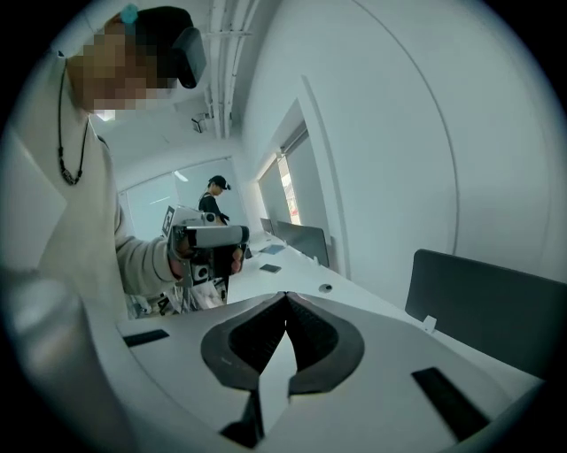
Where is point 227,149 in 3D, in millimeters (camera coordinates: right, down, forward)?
(-1174, -1570, 2369)

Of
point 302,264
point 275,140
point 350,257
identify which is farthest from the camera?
point 275,140

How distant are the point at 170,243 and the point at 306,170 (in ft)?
3.617

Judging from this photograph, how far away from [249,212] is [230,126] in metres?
1.796

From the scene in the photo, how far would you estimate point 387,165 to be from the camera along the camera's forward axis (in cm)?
38.5

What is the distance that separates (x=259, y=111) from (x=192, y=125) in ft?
6.347

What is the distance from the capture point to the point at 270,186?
203.1 centimetres

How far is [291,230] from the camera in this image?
107.0 centimetres

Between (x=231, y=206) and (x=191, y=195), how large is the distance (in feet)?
2.689

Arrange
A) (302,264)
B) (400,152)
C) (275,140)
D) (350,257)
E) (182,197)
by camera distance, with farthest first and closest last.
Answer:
(182,197), (275,140), (302,264), (350,257), (400,152)

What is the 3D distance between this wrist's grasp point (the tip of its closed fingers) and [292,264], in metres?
0.823

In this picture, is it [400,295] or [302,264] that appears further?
[302,264]

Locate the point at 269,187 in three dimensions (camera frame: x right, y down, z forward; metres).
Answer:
(-0.244, -0.624, 2.070)

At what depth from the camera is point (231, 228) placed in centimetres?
16.7

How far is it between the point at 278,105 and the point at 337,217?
0.933m

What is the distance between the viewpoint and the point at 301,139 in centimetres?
99.4

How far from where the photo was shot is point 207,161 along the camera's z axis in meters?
2.262

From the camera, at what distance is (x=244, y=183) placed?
2592 mm

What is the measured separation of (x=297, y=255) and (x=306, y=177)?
0.674 meters

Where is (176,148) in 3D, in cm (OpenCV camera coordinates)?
(-211.5, -152.7, 196.1)

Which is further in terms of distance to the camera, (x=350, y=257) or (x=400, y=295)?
(x=350, y=257)

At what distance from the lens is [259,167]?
1.870 m

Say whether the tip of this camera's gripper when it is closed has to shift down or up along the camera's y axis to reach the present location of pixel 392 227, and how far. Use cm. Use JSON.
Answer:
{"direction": "up", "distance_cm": 4.7}

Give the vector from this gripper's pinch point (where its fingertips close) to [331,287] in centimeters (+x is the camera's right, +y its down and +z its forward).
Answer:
(22.7, 23.4, 47.1)

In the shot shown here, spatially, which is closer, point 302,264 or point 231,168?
point 302,264

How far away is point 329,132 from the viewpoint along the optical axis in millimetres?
559

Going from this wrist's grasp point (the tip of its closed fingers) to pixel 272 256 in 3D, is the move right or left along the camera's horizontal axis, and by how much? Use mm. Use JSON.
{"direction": "left", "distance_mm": 104}
